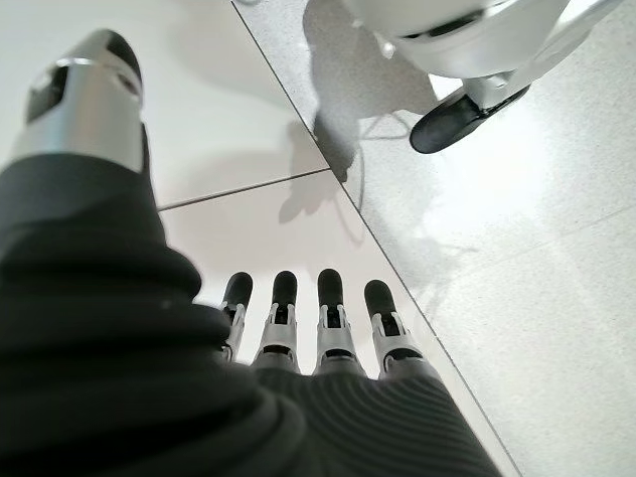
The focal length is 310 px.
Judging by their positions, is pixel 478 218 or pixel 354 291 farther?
pixel 478 218

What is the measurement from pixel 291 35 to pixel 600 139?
53.6cm

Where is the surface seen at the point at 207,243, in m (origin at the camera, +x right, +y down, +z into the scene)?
(-0.073, 0.003, 0.206)

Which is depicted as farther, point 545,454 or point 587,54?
point 545,454

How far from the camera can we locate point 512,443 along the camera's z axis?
70.0 cm

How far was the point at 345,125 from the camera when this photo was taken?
1.976 ft

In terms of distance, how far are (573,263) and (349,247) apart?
412 mm

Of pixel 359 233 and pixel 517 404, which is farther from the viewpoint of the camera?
pixel 517 404

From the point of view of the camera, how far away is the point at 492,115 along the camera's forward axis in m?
0.52

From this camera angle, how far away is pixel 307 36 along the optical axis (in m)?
0.58

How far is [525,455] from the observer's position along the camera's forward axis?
2.295 ft

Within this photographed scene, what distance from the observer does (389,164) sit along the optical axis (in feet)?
1.98

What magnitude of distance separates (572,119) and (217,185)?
0.57 m

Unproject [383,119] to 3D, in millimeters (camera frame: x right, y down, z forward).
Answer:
(120, -220, 585)

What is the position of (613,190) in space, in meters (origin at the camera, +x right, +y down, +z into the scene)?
(0.459, -0.077, 0.542)

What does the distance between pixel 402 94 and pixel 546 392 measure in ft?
2.00

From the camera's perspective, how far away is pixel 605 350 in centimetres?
61.3

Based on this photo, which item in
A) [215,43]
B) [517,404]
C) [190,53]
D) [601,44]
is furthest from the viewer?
[517,404]

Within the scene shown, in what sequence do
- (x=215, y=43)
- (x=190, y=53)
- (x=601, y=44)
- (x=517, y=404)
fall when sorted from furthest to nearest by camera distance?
(x=517, y=404) > (x=601, y=44) > (x=215, y=43) > (x=190, y=53)

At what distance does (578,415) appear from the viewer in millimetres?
655

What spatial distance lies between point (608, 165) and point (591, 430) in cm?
48.1

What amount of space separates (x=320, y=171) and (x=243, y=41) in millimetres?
229

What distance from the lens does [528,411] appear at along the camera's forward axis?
0.68m
